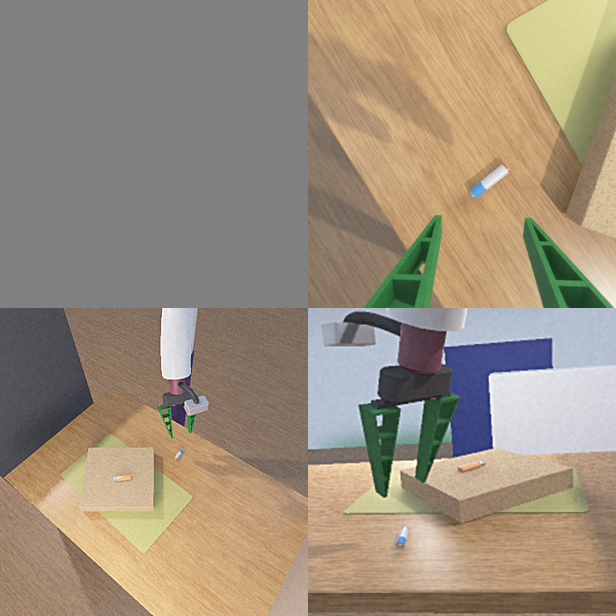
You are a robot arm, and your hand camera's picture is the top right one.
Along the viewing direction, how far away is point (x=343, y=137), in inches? ~9.8 inches
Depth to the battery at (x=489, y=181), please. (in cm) ~23.1 centimetres
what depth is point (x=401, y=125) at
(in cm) ~24.5 centimetres
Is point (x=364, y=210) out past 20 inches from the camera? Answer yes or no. yes
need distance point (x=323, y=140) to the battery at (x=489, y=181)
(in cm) ~115.6 centimetres
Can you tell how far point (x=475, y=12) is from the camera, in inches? ~9.5 inches
